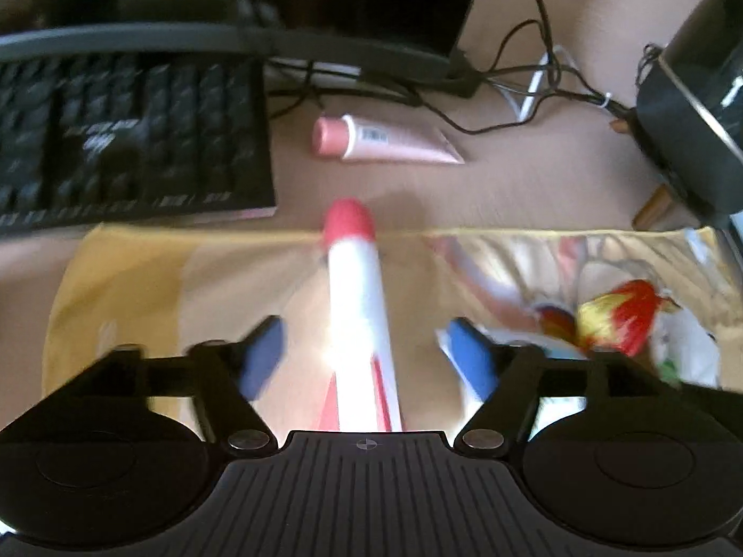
Q: Would pulling the yellow printed cloth at (141,291) to the left bring it closer to the centre of the photo?
A: No
Q: Gust hitting the black keyboard at (93,147) on its centre-facing side: would it move left or right in the photo?
A: Left
